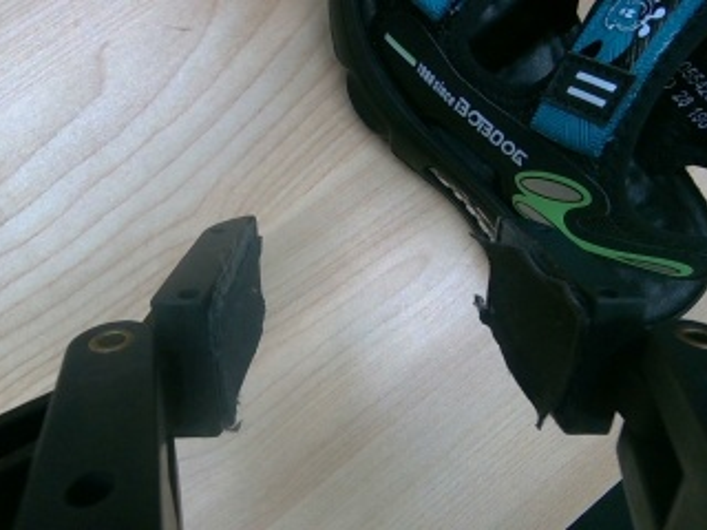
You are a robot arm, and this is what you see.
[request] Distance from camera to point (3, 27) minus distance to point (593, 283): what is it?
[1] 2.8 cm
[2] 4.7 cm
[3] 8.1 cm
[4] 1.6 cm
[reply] [3]
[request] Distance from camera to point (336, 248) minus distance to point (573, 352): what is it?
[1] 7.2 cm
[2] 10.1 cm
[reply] [2]
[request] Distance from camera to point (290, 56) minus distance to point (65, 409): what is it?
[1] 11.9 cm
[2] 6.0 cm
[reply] [1]
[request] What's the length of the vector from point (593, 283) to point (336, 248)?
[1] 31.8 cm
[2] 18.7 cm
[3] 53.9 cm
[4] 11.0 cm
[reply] [4]
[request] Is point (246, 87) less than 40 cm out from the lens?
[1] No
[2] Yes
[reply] [2]
